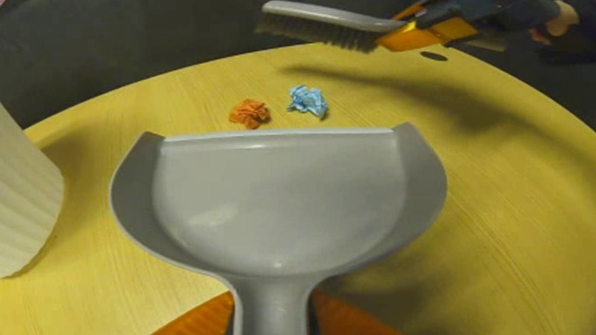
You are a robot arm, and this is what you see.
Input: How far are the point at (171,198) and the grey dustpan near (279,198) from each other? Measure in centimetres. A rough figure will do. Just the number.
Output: 8
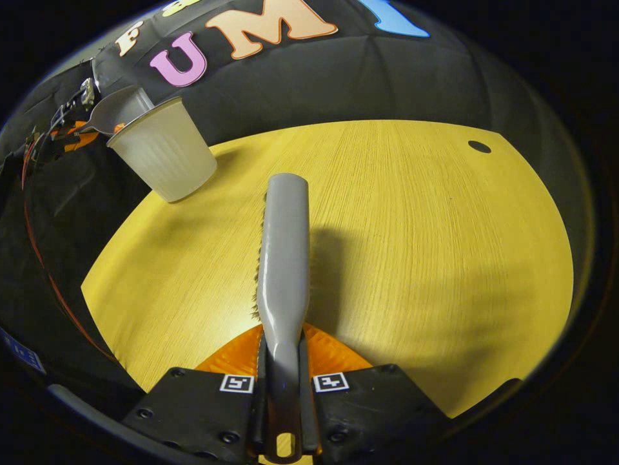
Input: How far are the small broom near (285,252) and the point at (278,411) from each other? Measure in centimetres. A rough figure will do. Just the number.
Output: 11
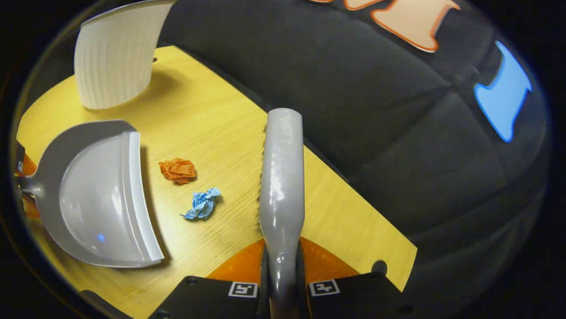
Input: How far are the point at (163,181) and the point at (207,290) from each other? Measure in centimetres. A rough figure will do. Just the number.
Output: 19
